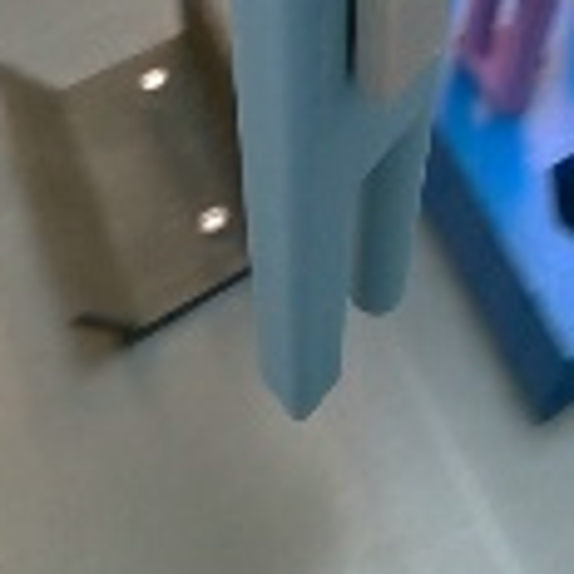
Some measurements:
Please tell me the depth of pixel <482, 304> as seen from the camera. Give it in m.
~0.362 metres.
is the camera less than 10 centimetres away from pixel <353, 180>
No.
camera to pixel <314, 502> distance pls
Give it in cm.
~33.5 centimetres.
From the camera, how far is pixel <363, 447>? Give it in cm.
~34.4 centimetres.
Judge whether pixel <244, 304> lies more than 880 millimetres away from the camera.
No.
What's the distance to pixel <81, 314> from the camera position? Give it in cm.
~32.6 centimetres.
